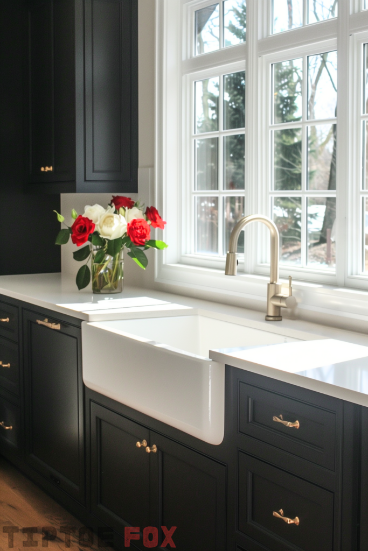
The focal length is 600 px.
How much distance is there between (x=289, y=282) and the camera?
227 centimetres

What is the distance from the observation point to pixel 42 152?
11.1ft

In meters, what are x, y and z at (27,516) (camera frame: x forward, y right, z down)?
(2.70, -0.71, 1.09)

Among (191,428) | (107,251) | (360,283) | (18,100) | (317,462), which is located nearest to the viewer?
(317,462)

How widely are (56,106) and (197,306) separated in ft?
4.70

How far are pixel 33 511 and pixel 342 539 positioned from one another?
1.79m

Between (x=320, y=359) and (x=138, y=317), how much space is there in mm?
965

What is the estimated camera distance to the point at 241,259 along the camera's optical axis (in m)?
2.85

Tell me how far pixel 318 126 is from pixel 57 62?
59.6 inches

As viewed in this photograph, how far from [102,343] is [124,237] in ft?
2.34

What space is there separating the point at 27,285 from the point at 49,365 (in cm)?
66

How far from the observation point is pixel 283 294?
2285 mm

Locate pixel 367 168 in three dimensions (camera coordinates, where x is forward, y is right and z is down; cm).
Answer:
(223, 69, -40)

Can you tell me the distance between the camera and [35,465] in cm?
292

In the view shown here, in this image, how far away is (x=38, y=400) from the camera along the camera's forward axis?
287cm

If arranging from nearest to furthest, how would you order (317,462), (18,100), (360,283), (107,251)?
(317,462) → (360,283) → (107,251) → (18,100)

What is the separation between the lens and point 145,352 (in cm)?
195

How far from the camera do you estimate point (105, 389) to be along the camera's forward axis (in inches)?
87.3

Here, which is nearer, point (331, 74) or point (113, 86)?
point (331, 74)

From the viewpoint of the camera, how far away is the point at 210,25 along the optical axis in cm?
295

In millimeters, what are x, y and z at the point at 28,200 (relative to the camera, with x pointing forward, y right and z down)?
(3787, -986, -474)

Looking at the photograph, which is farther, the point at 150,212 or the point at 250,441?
the point at 150,212
